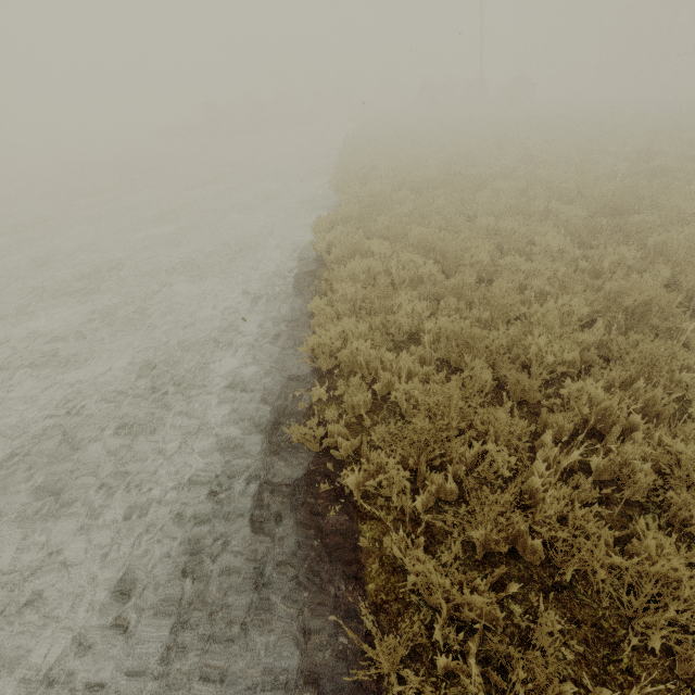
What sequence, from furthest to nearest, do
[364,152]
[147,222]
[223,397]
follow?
[364,152]
[147,222]
[223,397]

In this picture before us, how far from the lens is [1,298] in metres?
7.58

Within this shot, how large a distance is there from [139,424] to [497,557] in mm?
4211

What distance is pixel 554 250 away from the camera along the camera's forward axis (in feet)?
21.1

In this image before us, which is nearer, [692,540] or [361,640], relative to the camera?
[361,640]

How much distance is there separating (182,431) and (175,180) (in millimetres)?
17294

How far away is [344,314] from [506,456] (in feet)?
11.1

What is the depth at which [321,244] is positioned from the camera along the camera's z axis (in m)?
7.71

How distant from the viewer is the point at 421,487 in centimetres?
328

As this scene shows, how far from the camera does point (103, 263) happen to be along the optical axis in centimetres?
886

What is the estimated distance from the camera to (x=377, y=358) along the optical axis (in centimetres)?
443

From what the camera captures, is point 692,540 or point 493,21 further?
point 493,21

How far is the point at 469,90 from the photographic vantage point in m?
34.4

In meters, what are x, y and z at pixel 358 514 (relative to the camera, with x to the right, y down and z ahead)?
(0.10, 1.51, 3.15)

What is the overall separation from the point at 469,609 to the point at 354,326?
12.0ft

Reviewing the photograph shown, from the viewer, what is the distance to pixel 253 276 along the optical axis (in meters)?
7.62

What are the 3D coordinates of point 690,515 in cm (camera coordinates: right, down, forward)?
(272, 133, 276)

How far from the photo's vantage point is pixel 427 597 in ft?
8.19

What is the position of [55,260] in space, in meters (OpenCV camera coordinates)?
(-7.78, -2.33, 9.27)

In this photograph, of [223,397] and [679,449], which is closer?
[679,449]

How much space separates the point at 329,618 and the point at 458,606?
0.95 m

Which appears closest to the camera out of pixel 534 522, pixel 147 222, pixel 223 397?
pixel 534 522

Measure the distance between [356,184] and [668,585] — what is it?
11.0 m
